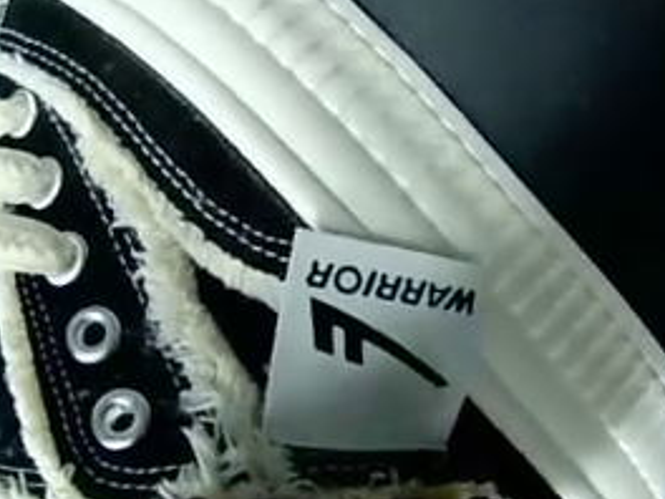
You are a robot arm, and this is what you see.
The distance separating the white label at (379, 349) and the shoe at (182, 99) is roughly 5.5 cm.
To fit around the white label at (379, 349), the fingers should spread 3.5 cm.
